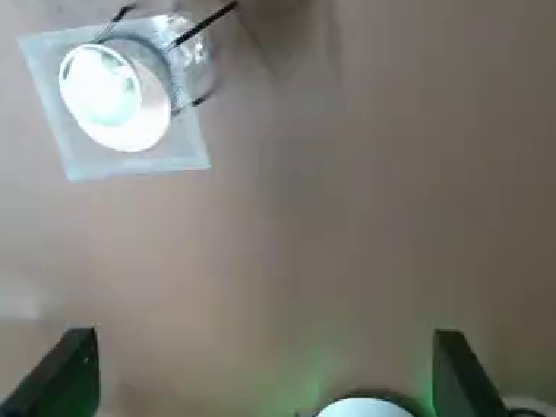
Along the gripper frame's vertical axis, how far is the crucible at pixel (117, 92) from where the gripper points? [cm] The gripper should go 5.7 centimetres up.
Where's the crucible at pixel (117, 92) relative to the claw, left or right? Left for the crucible at pixel (117, 92).
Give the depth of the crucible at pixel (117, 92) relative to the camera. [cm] Roughly 43.9 centimetres.
